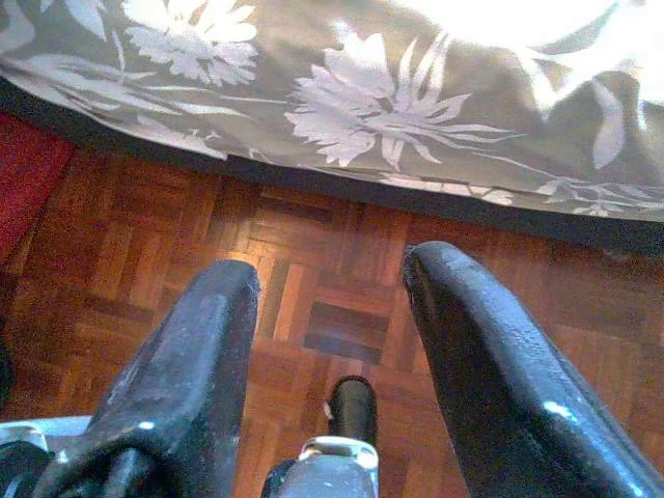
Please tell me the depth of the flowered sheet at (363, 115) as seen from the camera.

395 millimetres.

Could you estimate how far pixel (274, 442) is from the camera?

689 millimetres.

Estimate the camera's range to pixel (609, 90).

299 millimetres.

